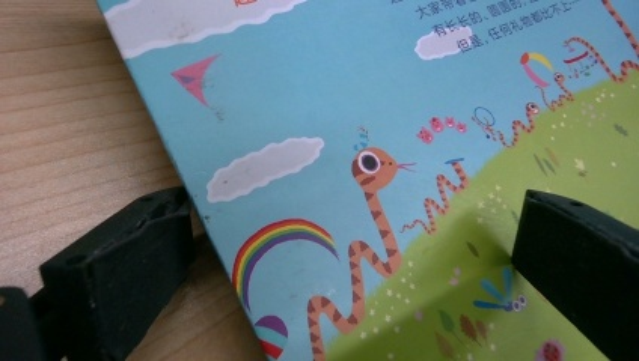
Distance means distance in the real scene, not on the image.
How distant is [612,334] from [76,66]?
167 mm

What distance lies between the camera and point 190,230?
0.262ft

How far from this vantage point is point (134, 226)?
0.206 ft

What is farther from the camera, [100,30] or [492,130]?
[100,30]

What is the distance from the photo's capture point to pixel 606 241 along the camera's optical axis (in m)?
0.060

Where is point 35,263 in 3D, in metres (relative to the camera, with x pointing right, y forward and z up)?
(-0.072, 0.082, -0.021)

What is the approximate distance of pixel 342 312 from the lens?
2.92 inches

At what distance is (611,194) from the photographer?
10.3cm

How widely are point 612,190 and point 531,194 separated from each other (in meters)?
0.050

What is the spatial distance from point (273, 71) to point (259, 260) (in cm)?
4.8

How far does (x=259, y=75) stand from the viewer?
8.4 centimetres

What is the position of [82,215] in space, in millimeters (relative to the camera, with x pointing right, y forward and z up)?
(-67, 92, -10)

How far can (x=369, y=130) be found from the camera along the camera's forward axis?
0.087m

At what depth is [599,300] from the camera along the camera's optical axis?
0.063m

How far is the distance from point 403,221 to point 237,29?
0.067m

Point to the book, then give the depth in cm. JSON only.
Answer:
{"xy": [377, 113], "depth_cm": 8.8}

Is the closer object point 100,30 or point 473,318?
point 473,318

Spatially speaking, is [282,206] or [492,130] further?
[492,130]
